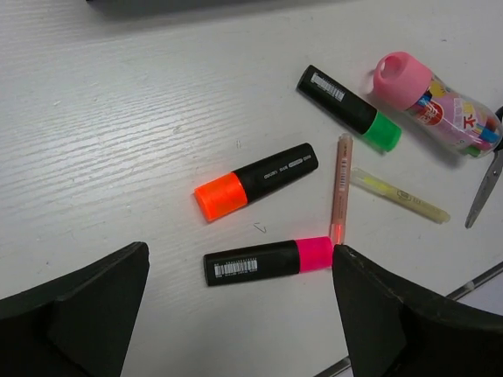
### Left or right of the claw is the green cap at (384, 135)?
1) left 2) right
2) right

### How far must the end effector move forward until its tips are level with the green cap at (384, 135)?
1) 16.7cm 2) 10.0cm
1) 16.7cm

